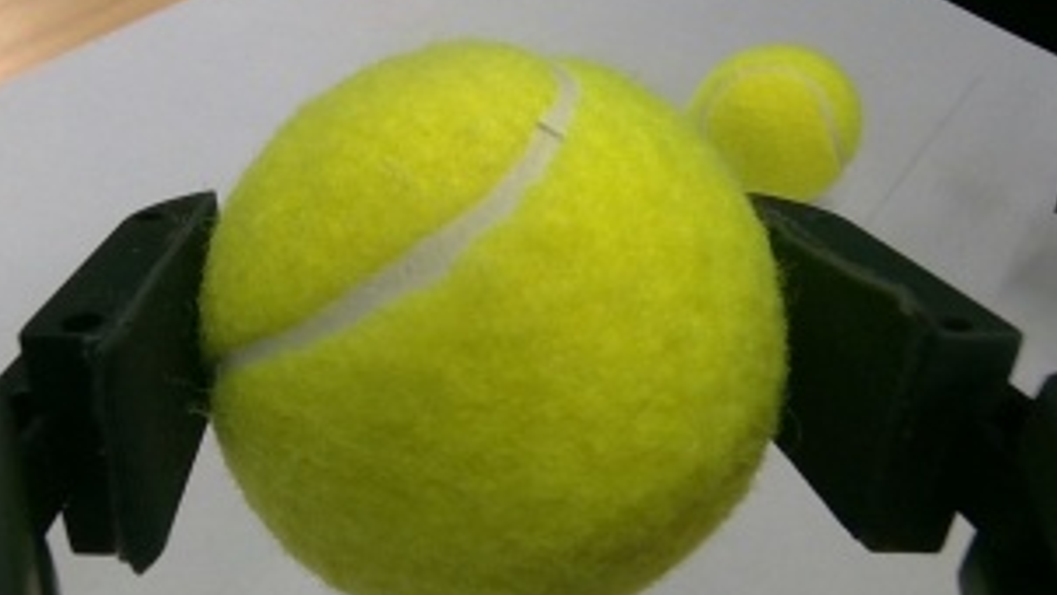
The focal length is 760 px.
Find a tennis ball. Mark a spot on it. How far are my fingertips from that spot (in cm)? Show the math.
Where the fingertips would meet: pixel (460, 279), depth ≈ 10.8 cm
Tennis ball: pixel (491, 302), depth ≈ 7.3 cm
Ahead = object depth − fingertip depth = 7.3 − 10.8 = -3.5 cm
Right of the fingertips ≈ 0.2 cm
Down from the fingertips ≈ 0.4 cm
Distance = √(ahead² + right² + down²) = √((-3.5)² + 0.2² + 0.4²) = 3.5 cm
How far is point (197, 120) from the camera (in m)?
0.319
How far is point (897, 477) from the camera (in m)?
0.081
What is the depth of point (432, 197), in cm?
7.5
